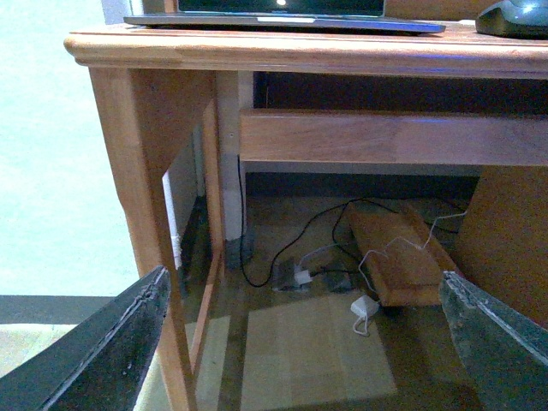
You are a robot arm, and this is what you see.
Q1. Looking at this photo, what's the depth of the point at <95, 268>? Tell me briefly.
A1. Estimated at 0.816 m.

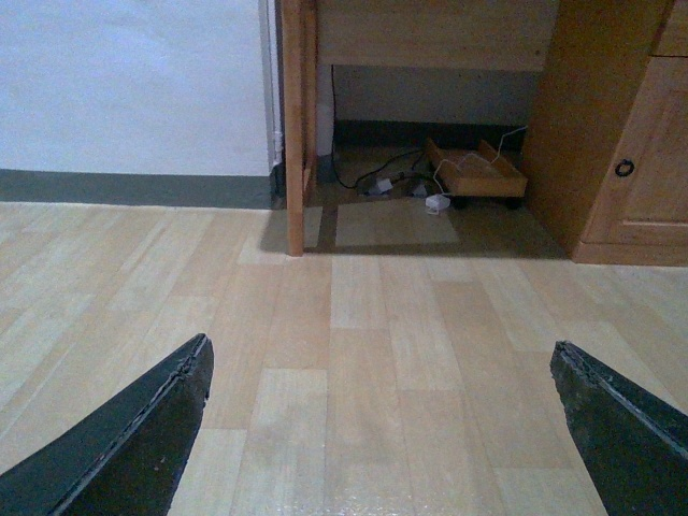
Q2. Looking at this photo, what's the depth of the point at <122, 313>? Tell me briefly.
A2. Estimated at 0.925 m.

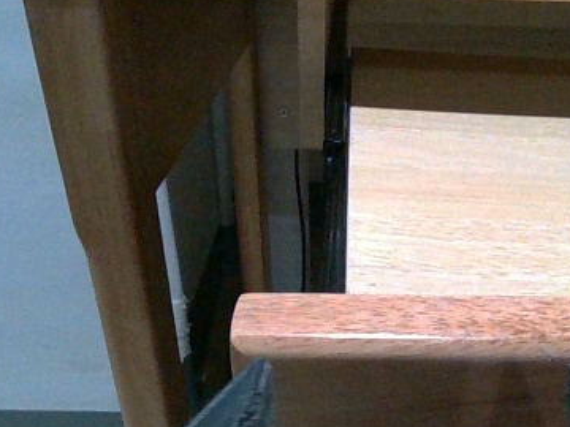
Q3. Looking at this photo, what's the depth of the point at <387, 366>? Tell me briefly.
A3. Estimated at 0.129 m.

